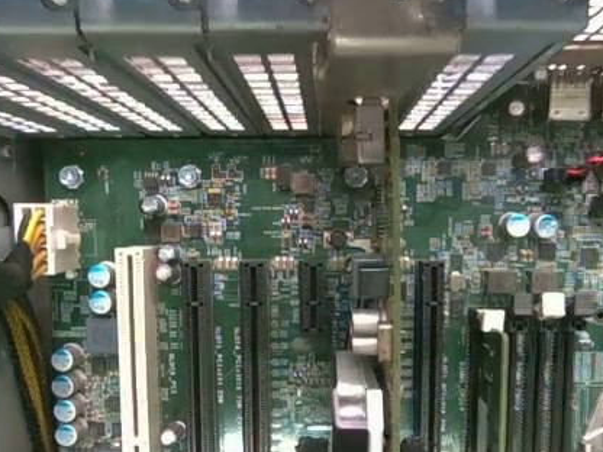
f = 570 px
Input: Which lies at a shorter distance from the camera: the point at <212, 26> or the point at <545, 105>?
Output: point at <212, 26>
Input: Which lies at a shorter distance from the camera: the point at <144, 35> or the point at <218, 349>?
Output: point at <144, 35>
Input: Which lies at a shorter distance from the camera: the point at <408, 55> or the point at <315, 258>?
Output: point at <408, 55>
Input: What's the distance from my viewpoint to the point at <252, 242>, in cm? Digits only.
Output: 20.3
